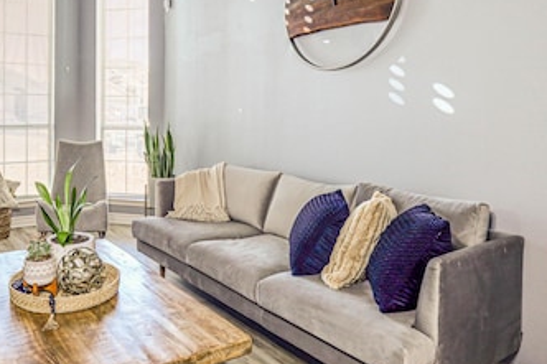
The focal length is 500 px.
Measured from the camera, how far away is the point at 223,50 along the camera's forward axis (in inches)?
162

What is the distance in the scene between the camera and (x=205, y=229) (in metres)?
3.40

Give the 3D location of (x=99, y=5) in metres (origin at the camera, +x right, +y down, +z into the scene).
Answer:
(-1.86, -1.89, 4.97)

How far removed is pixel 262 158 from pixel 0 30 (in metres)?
3.08

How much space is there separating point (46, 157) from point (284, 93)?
294 centimetres

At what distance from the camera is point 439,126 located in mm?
2726

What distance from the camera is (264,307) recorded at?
2.59m

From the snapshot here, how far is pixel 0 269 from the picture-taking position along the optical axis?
240 cm

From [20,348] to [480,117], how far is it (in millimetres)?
2210

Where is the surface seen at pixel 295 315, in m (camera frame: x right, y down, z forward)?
(0.08, 0.59, 2.40)

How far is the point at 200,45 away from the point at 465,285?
3059 mm

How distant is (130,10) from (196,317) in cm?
393

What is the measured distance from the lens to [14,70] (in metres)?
4.72

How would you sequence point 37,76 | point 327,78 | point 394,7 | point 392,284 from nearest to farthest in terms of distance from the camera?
point 392,284 < point 394,7 < point 327,78 < point 37,76

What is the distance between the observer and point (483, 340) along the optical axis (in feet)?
7.59

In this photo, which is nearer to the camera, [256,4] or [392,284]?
[392,284]

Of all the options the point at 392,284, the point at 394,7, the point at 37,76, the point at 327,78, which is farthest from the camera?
the point at 37,76

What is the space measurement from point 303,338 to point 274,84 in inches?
75.2

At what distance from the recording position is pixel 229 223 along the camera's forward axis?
11.9 feet

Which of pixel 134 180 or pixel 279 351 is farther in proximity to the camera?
pixel 134 180

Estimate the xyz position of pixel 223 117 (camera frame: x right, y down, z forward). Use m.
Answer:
(-0.44, -0.55, 4.22)

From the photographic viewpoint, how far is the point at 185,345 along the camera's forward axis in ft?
5.85

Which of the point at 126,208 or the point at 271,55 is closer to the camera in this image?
the point at 271,55
